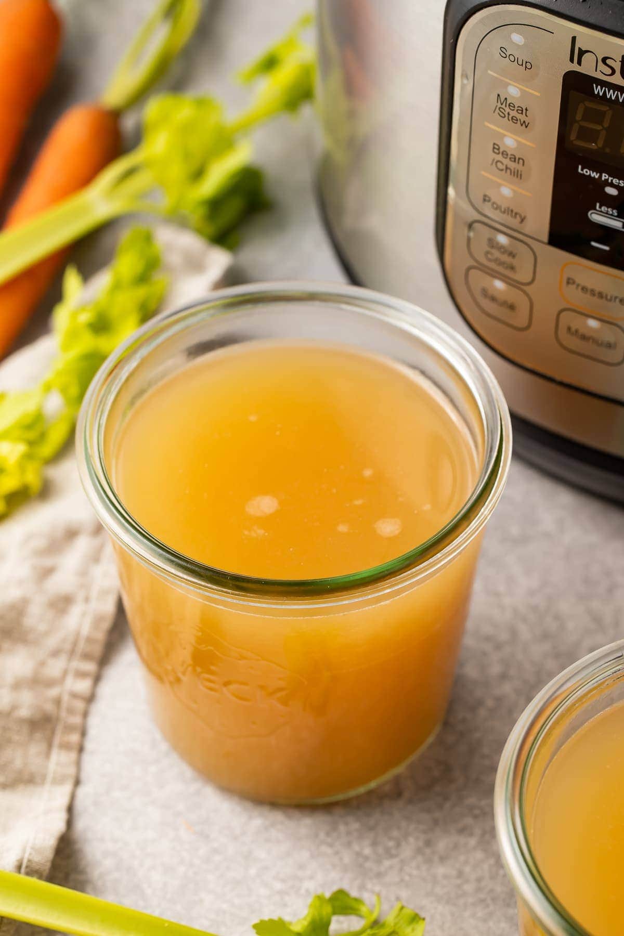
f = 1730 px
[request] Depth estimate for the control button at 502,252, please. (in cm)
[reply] Roughly 46.1 cm.
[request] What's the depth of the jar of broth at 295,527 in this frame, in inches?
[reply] Roughly 17.2 in.
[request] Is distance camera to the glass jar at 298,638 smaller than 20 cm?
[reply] No.
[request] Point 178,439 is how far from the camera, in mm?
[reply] Roughly 462 mm.
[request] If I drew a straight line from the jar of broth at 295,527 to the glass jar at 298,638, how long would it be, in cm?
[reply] Roughly 3.4 cm.
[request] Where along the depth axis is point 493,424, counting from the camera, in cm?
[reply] Roughly 43.8 cm.
